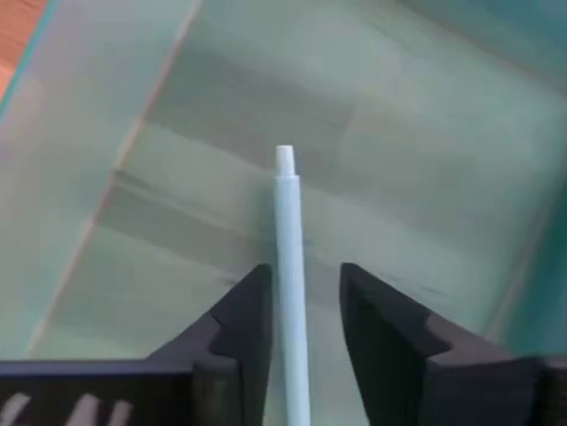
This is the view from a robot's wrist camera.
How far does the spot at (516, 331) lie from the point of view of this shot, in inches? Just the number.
6.7
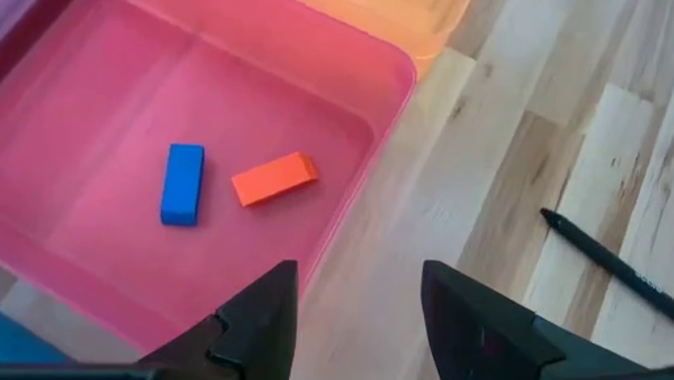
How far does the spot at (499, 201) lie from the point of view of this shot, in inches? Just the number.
10.7
